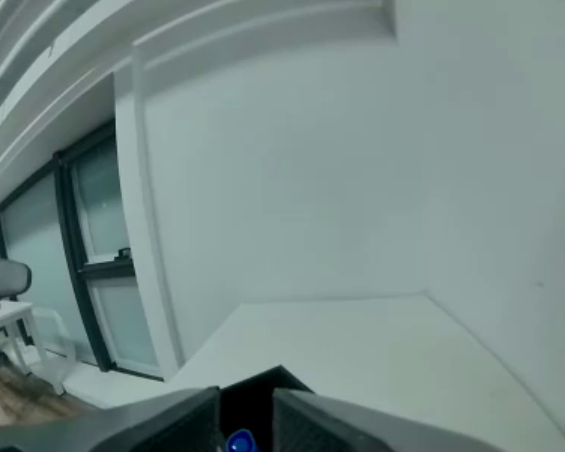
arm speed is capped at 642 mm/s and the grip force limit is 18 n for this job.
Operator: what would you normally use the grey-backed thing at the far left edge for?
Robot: it looks like a chair, so it's normally used for sitting on.
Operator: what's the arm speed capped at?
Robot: 642 mm/s
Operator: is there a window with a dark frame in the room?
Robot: yes, there's a dark-framed window on the left side.
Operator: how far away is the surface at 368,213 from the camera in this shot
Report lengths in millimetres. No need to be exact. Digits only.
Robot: 662
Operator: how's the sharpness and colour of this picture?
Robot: it's a bit soft and blurry, with a cool greenish tint.
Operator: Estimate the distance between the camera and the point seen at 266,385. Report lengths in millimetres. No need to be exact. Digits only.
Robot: 189
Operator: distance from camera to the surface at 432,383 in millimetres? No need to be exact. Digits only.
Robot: 278
